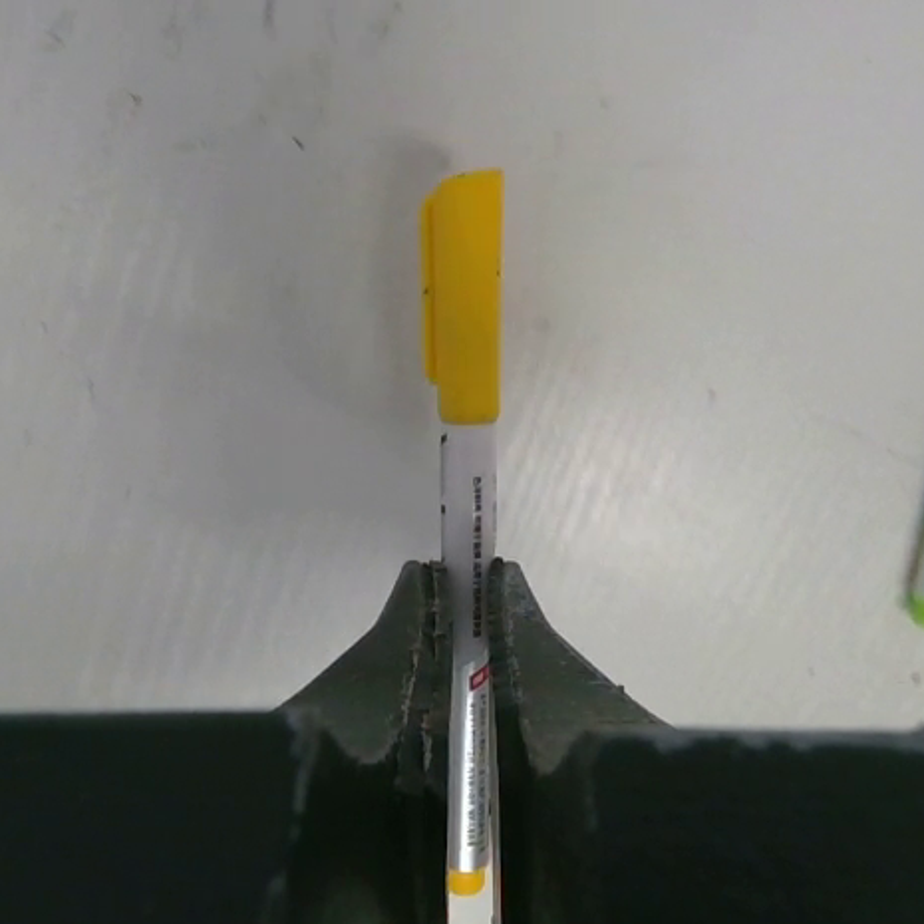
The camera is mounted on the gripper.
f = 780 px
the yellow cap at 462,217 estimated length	40 millimeters.
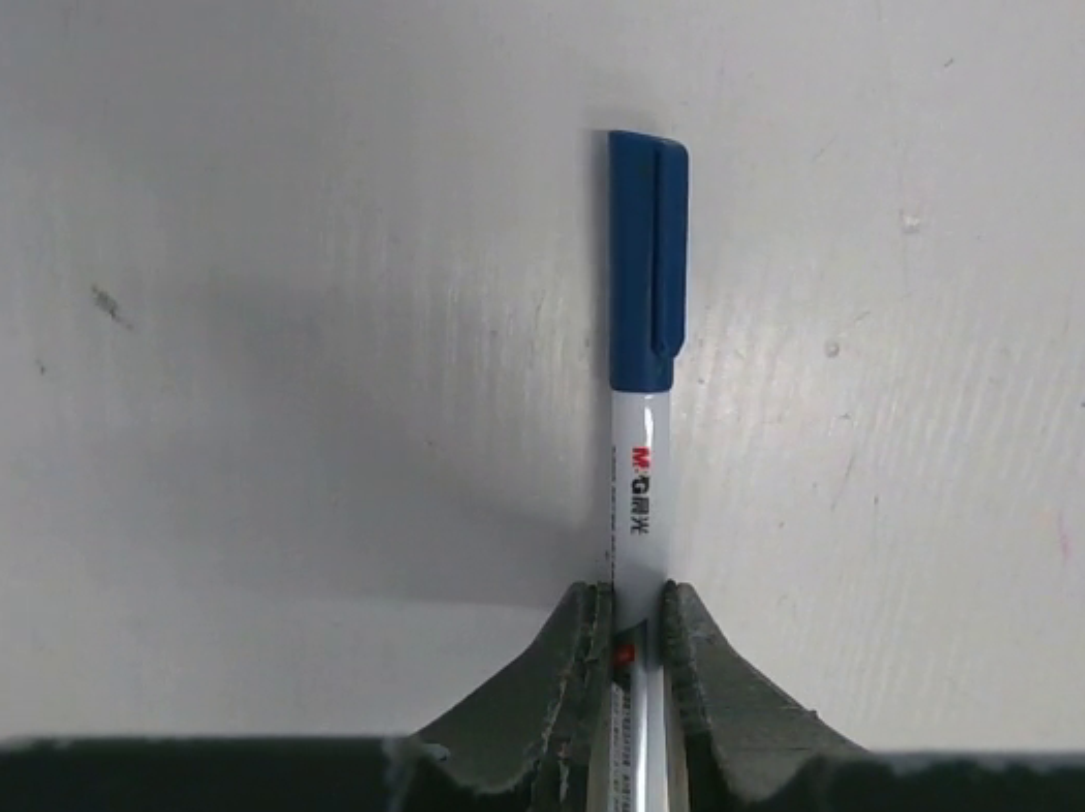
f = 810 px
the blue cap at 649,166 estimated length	40 millimeters.
